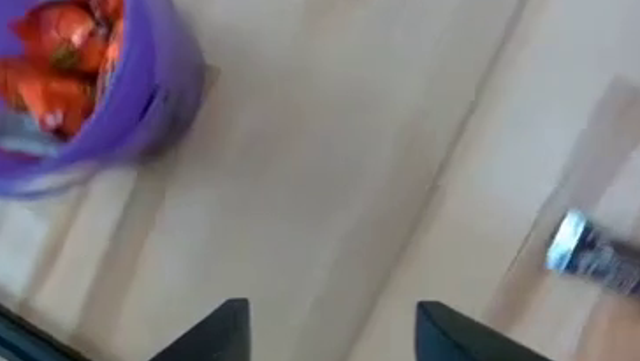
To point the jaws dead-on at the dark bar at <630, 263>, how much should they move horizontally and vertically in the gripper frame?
To line the gripper up with the dark bar at <630, 263> in its own frame, it should move 162 millimeters to the right and 58 millimeters down.
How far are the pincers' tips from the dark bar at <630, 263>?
The Euclidean distance from the gripper fingertips to the dark bar at <630, 263> is 236 millimeters.
